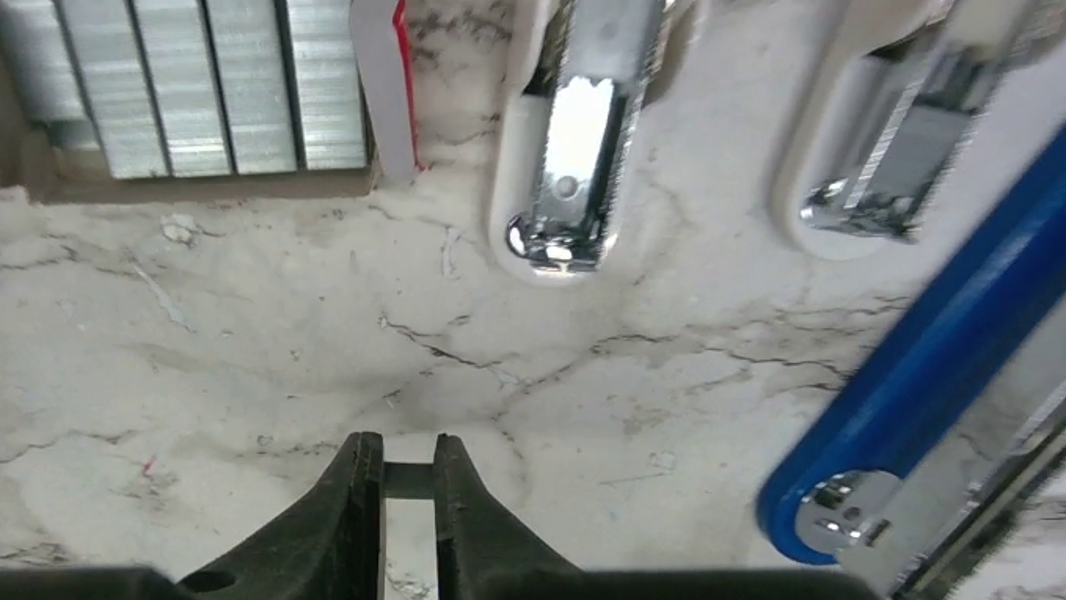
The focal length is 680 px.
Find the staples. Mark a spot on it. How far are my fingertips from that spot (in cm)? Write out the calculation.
Where the fingertips would meet: pixel (411, 450), depth: about 14.9 cm
Staples: pixel (175, 77), depth: about 12.8 cm
Forward = object depth - fingertip depth = 12.8 - 14.9 = -2.1 cm
Right of the fingertips: about -4.4 cm
Down from the fingertips: about -7.3 cm
Straight-line distance = sqrt(forward^2 + right^2 + down^2) = sqrt((-2.1)^2 + (-4.4)^2 + (-7.3)^2) = 8.8 cm
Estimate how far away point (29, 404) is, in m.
0.169
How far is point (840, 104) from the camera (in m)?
0.126
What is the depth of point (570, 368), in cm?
16.4
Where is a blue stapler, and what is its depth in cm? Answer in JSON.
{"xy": [960, 330], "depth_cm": 14.9}
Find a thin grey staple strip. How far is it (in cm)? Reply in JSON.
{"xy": [407, 478], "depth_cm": 15.9}
